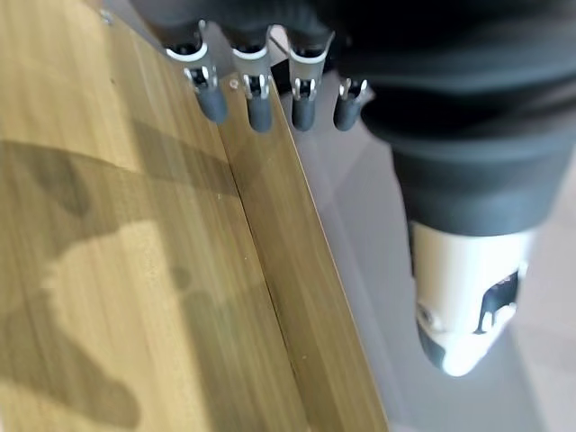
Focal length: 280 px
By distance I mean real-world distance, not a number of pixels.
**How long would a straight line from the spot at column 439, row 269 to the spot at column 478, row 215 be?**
2.0 cm

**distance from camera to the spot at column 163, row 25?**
8.4 cm

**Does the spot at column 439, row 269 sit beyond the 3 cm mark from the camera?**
yes

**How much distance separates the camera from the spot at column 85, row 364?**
14.1 cm

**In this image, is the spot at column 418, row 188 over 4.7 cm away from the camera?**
yes

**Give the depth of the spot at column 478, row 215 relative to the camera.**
6.4 cm

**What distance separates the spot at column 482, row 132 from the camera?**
5.3 cm

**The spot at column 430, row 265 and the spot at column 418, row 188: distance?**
2.5 cm

